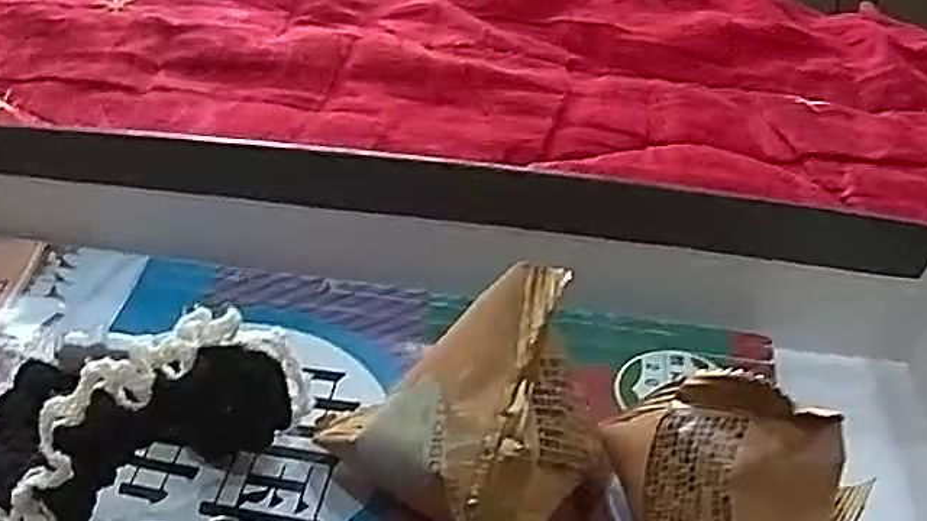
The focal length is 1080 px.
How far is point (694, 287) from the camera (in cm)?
25.1
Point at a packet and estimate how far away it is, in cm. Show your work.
Location: (480, 436)
Edge pixels: (432, 343), (564, 502)
Size in pixels = sqrt((564 - 432)**2 + (502 - 343)**2) = 207 px
Actual size ~ 3.7 cm
Depth = focal length * actual size / size in pixels = 1080 * 3.7 / 207 = 19.3 cm
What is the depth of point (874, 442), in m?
0.220
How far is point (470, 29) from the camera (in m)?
0.426
